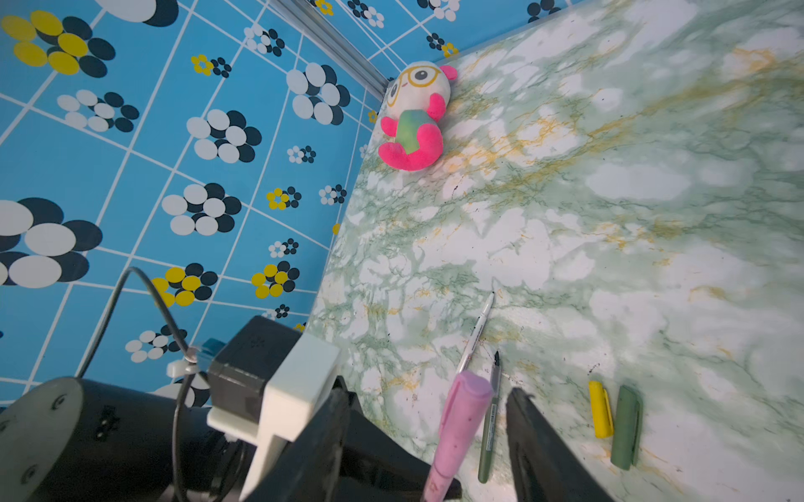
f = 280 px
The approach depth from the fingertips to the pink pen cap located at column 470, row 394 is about 0.7 centimeters.
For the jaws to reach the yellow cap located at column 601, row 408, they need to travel 15.3 centimeters right, 13.9 centimeters down and 9.1 centimeters forward.
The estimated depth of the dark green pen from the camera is 7.3 centimeters.
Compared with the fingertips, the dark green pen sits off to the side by 1.7 centimeters right.
